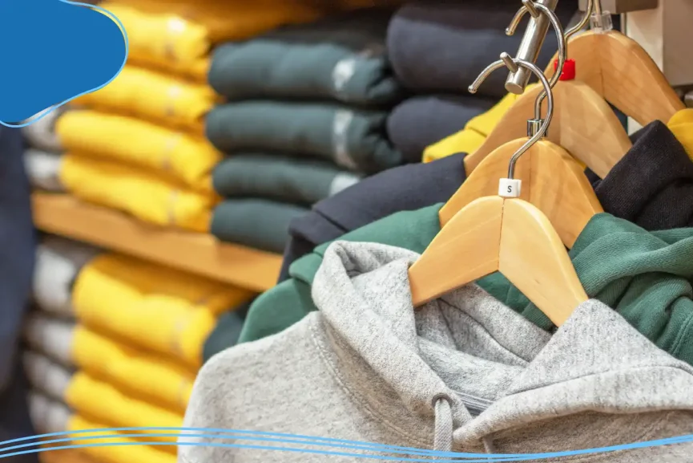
Depth comparison of the point at (59,199) and the folded dark green sweatshirt seen at (305,131): the farther is the point at (59,199).
A straight line from the folded dark green sweatshirt seen at (305,131) to the point at (489,20) would be 0.37m long.
The distance from the camera to the point at (662,41) is 1.44m.
In this photo, of the point at (489,20) and the point at (162,131), the more distant one is the point at (162,131).
The distance from the point at (162,131) to the point at (662,41) is 0.98m.
